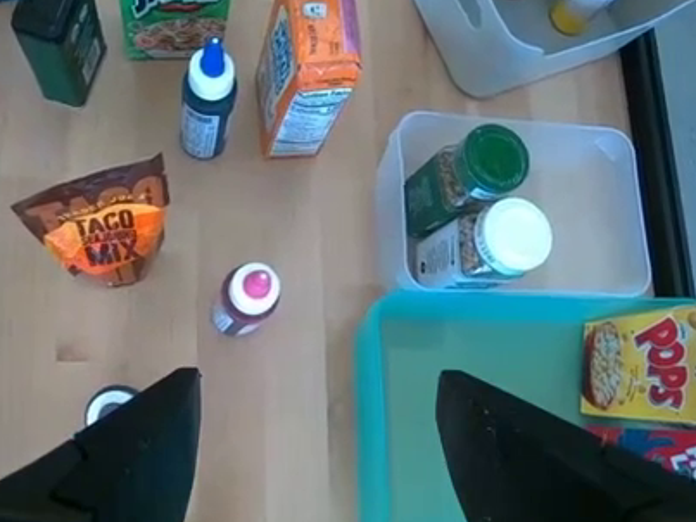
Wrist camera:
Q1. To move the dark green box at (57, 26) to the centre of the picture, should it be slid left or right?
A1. Right.

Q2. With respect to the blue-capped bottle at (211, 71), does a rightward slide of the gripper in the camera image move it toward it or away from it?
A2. Away from it.

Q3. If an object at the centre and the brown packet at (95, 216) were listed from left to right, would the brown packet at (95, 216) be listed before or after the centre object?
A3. Before.

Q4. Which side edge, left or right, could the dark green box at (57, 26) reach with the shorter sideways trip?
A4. Left.

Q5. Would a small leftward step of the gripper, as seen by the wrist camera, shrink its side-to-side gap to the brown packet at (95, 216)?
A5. Yes.

